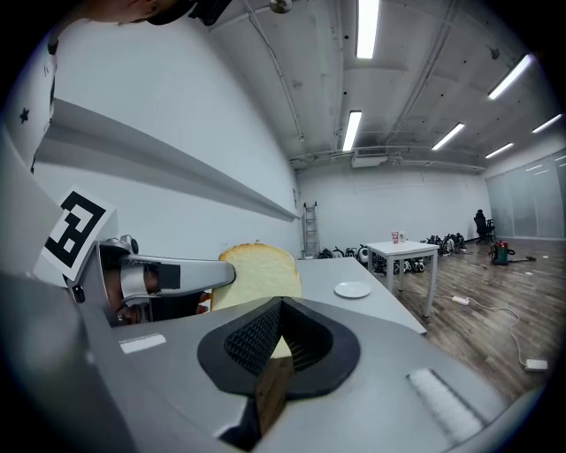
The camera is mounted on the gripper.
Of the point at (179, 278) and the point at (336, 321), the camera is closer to the point at (336, 321).
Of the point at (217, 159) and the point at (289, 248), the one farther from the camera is the point at (289, 248).
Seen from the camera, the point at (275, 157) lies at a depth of 212.7 centimeters.
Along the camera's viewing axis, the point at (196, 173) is 76.0 centimeters out.
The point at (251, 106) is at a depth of 132.5 centimeters.
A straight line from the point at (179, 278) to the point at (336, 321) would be 12.2 centimeters long.
